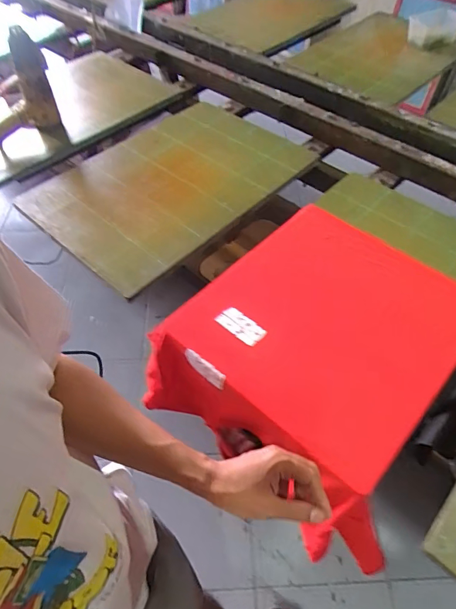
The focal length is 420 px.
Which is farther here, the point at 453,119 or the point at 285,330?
the point at 453,119

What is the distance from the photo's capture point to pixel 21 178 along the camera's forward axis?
962 mm

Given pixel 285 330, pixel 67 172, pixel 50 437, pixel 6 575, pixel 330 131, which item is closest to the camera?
pixel 6 575

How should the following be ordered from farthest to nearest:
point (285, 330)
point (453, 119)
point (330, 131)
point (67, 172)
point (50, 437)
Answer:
point (453, 119), point (330, 131), point (67, 172), point (285, 330), point (50, 437)

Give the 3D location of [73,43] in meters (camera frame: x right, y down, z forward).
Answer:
(-0.548, -0.925, 1.477)

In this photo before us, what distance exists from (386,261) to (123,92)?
88.1 cm

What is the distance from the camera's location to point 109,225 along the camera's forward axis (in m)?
0.859

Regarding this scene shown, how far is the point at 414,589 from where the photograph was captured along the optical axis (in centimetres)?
125.7

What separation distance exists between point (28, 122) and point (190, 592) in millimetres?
1088

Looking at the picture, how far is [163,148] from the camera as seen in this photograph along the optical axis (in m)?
1.006

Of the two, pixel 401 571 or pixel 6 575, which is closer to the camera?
pixel 6 575

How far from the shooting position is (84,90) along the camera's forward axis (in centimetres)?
118.2

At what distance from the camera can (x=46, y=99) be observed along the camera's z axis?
3.334 ft

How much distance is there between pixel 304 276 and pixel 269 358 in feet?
0.596

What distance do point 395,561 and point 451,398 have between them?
557 millimetres

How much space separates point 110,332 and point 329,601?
1.240 m

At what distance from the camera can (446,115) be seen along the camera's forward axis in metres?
1.179

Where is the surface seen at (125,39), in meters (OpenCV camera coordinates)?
(-0.324, -0.833, 1.309)

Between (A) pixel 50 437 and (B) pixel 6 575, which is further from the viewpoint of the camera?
(A) pixel 50 437

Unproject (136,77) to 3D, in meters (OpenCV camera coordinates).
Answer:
(-0.266, -0.661, 1.213)

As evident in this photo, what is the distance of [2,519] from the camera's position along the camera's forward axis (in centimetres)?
24.3

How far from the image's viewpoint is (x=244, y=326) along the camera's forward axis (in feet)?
2.308

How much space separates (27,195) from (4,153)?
18.6 cm
